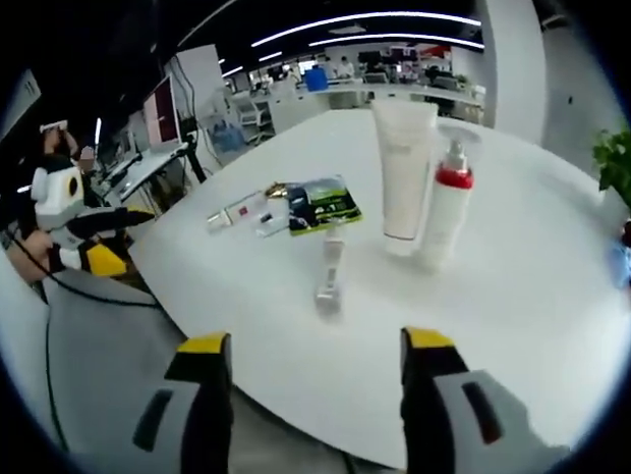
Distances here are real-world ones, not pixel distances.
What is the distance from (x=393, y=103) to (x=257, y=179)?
0.411 meters

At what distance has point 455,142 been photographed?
14.2 centimetres

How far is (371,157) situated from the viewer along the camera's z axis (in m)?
0.489

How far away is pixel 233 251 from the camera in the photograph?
32.6cm

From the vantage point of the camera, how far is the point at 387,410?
136 mm

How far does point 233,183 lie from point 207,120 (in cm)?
437.1

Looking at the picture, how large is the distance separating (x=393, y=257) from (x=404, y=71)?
16.493 feet

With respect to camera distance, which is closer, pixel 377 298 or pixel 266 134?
pixel 377 298

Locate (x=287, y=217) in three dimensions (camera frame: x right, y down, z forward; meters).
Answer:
(-0.048, -0.033, 0.362)

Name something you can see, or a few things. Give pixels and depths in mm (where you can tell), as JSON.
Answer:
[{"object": "tall white tube", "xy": [403, 168], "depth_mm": 184}, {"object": "slim tube", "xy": [236, 212], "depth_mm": 376}, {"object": "small bottle", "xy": [331, 270], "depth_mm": 229}, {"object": "green-and-black packet", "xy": [323, 204], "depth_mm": 369}, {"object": "potted plant", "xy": [624, 163]}, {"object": "red collar", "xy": [455, 178], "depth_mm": 155}]

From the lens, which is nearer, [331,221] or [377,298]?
[377,298]

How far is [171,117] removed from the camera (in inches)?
18.11

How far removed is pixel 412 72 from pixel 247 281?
16.761ft

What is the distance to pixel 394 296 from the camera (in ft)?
0.735

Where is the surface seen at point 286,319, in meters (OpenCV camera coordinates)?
(-0.033, 0.093, 0.227)

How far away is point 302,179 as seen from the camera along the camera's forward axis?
1.497 ft

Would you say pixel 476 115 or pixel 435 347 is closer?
pixel 435 347

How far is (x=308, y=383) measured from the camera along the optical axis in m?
0.169
